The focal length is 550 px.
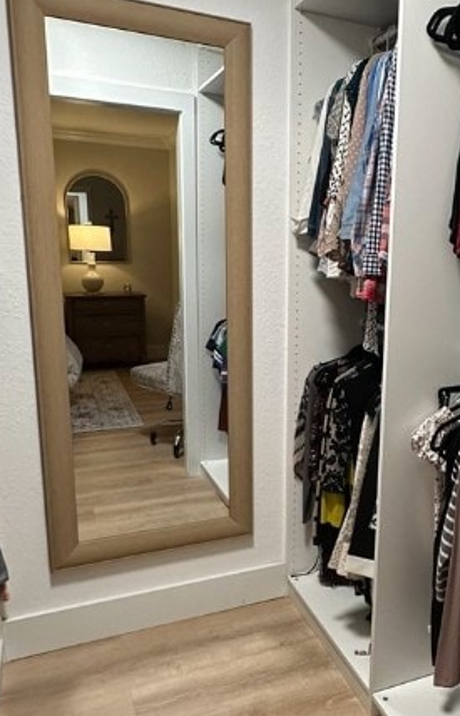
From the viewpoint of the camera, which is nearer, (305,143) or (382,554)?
(382,554)

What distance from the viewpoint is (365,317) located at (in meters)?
2.10

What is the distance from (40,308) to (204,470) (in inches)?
33.9

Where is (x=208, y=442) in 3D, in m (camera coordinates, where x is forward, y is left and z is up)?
(2.18, 0.07, -0.34)

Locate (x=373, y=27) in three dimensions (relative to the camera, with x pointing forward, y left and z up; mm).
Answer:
(1976, -534, 1205)

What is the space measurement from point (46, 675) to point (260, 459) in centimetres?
101

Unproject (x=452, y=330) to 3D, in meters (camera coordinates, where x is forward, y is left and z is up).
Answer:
(1.46, -0.62, 0.08)

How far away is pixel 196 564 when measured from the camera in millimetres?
2110

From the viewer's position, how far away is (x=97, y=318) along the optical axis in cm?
196

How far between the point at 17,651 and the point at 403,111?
2082 millimetres

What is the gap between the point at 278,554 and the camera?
2203 mm

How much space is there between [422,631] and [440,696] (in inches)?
7.5

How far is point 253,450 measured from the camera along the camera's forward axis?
2.12 m

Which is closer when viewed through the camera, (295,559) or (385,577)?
(385,577)

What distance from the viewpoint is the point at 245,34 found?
1.86 metres

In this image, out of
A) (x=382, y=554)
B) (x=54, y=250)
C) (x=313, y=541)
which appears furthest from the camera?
(x=313, y=541)

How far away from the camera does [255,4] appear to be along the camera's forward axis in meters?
1.87

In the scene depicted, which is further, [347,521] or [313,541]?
[313,541]

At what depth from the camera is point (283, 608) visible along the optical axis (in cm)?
213

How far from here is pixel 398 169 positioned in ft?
4.42

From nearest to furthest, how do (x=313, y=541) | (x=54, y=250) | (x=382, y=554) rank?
(x=382, y=554) → (x=54, y=250) → (x=313, y=541)

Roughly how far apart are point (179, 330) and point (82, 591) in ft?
3.28

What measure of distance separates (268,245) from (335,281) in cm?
30
